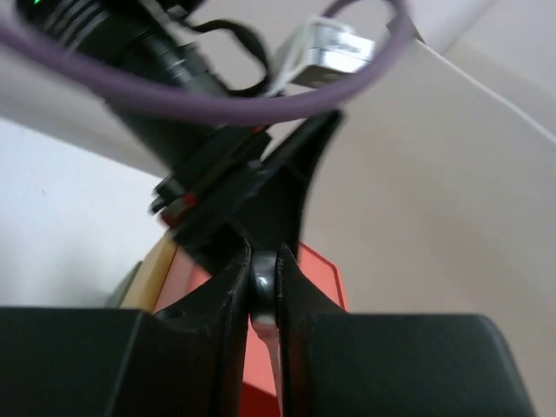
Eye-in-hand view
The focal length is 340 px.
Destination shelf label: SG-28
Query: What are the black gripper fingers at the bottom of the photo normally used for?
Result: They are used for grasping and holding objects.
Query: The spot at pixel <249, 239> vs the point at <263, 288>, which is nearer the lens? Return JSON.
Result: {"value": "point at <263, 288>"}
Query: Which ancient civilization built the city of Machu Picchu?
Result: The Inca civilization built Machu Picchu.
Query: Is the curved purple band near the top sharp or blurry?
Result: Blurry
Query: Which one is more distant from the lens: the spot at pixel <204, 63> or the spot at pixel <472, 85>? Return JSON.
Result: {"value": "spot at pixel <472, 85>"}
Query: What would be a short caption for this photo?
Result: Black gripper holding a slim metallic object
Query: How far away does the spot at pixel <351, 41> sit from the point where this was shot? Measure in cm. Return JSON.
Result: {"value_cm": 19.9}
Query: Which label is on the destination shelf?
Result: The destination shelf is labelled SG-28.
